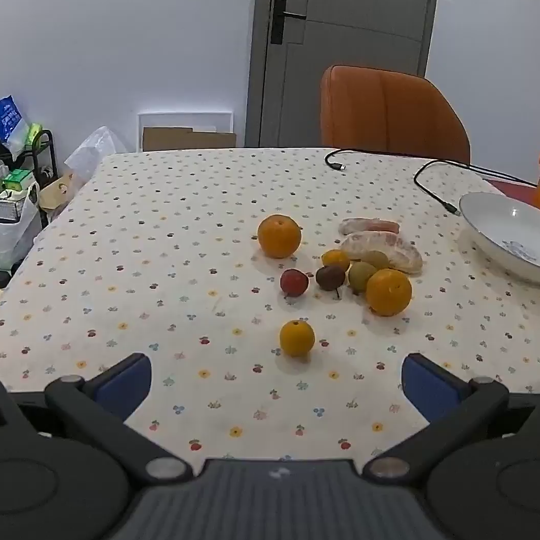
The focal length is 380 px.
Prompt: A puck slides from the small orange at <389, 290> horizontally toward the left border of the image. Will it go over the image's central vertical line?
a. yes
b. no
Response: a. yes

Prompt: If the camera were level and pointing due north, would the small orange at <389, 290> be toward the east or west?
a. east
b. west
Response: a. east

